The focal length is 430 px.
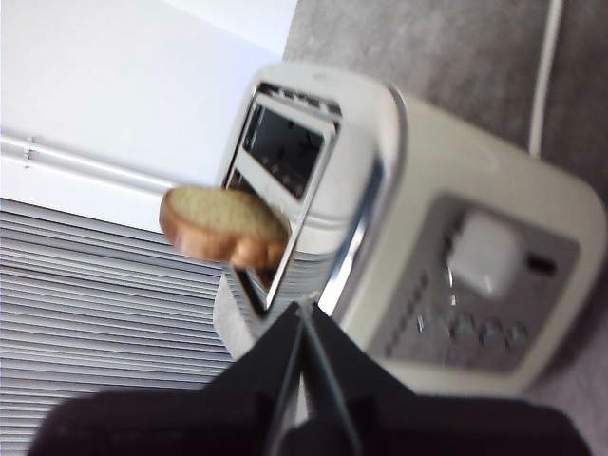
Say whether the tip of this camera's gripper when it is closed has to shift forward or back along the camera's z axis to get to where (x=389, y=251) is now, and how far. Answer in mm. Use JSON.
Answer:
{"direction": "forward", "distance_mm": 52}

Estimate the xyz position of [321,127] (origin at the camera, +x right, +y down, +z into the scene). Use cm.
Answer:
(0.5, -5.1, 22.2)

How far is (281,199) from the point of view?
0.851ft

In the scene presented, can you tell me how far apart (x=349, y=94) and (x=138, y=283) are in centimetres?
87.6

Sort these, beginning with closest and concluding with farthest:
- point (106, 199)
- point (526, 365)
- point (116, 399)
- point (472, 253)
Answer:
1. point (116, 399)
2. point (472, 253)
3. point (526, 365)
4. point (106, 199)

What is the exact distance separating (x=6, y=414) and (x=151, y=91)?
75.6 centimetres

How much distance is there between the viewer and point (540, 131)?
0.320 metres

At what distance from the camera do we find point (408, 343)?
208 millimetres

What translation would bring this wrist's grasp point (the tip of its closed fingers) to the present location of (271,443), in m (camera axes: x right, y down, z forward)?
(-0.007, 0.012, -0.059)

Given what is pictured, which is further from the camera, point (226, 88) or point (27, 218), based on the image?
point (226, 88)

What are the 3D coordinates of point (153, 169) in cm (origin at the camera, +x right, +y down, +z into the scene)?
(-36.1, -13.1, 98.0)

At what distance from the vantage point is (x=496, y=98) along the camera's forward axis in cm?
36.6

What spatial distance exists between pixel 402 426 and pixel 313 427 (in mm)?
27

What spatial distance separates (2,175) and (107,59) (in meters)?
0.320

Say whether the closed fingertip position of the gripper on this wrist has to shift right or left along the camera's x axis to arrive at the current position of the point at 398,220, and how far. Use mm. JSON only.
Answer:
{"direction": "right", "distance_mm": 37}

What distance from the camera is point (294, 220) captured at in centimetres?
23.3

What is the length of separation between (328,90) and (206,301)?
878mm

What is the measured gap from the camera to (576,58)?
308 millimetres

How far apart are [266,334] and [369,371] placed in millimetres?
28

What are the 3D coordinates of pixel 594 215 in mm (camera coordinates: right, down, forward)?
(159, -7, 242)

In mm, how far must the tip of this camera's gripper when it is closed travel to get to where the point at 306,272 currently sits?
72

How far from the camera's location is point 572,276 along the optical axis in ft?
0.770

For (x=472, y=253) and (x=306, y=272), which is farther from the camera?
(x=306, y=272)

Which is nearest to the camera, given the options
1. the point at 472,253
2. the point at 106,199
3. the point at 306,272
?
the point at 472,253

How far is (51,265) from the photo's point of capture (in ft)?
2.931

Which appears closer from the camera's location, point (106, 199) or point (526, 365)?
point (526, 365)

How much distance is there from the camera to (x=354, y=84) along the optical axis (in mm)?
208
